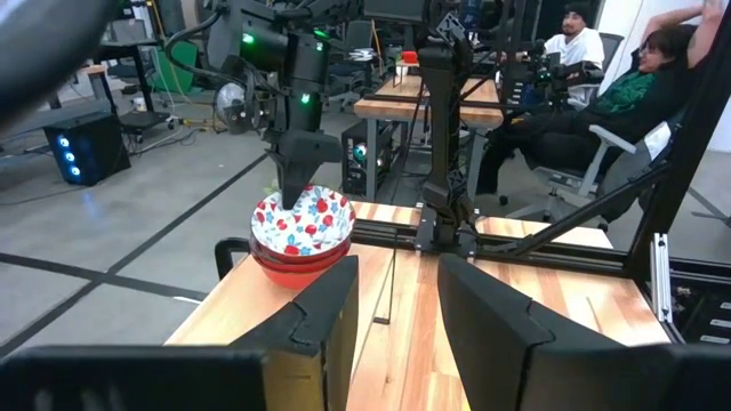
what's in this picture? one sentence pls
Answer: A robot arm is reaching to a stack of bowls on a wooden table in a workshop, with two people sitting in the background.
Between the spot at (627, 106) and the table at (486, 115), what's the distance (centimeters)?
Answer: About 62 centimeters.
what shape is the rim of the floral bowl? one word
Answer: Round
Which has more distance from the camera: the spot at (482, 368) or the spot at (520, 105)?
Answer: The spot at (520, 105).
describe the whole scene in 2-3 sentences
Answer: Dark gripper fingers in the foreground point out over a light wooden tabletop, where another black robot arm is touching a white floral bowl stacked on red ones. Behind it is a workshop with a grey floor marked by dark lines, another wooden table and computer equipment. Two people are sitting in chairs at the upper right.
